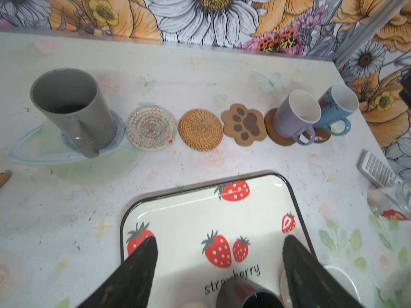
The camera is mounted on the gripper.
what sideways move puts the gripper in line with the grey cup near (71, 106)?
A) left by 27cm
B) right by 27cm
A

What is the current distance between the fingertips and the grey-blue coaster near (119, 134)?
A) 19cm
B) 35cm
B

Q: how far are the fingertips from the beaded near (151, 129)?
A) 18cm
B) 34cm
B

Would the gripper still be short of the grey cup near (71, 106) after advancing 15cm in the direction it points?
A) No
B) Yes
B

